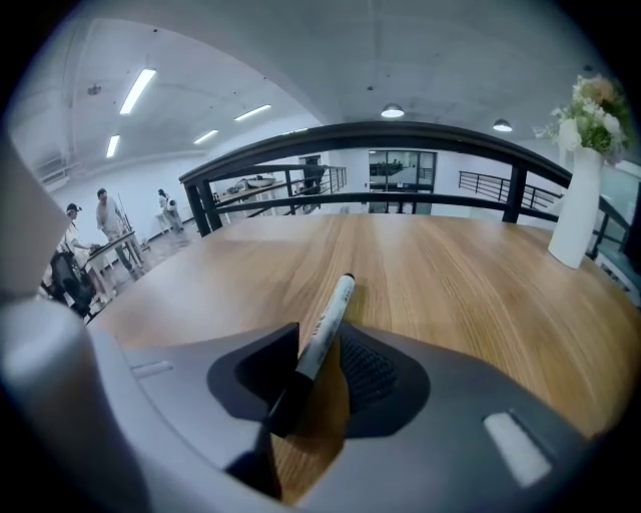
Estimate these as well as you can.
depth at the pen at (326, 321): 116 mm
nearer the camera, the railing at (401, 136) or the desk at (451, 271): the desk
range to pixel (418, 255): 198 mm
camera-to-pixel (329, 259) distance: 217 mm
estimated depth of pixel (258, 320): 133 mm
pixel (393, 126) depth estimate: 348 mm
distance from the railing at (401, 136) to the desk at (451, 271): 423 mm
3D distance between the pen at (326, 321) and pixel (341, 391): 53 mm
